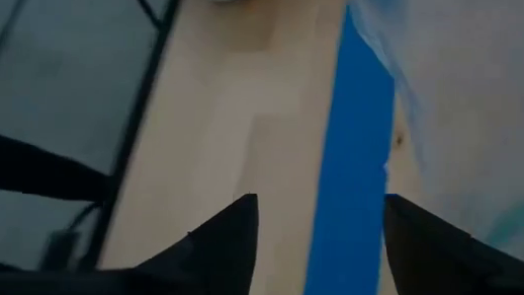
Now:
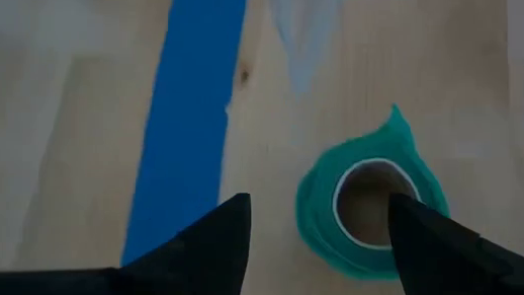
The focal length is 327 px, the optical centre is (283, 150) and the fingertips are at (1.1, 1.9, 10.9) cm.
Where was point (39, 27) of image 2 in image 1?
[223, 93]
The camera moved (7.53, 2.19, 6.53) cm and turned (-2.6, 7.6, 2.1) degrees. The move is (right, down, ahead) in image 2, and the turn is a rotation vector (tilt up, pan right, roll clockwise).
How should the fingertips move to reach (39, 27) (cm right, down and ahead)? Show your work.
Same point in image 1: (223, 93)
Lens distortion: small
Corrected for the turn = (223, 93) rotated by (2.6, -7.6, -2.1) degrees = (174, 78)
Parallax in x = 174 − 39 = 135 px
Pixels from centre = 174 − 283 = -109 px
Depth = (focal length × move right − pixels from centre × move ahead) ÷ parallax = (327 × 7.53 − (-109) × 6.53) ÷ 135 = (2462.31 − (-711.77)) ÷ 135 = 3174.08 ÷ 135 = 23.5 cm
Right of the camera ≈ -17.8 cm
Down from the camera ≈ -8.9 cm
Offset = (right, down, depth) − fingertips = (-17.8, -8.9, 23.5) − (1.1, 1.9, 10.9) = (-18.9, -10.8, 12.6) cm
Between the fingers? no
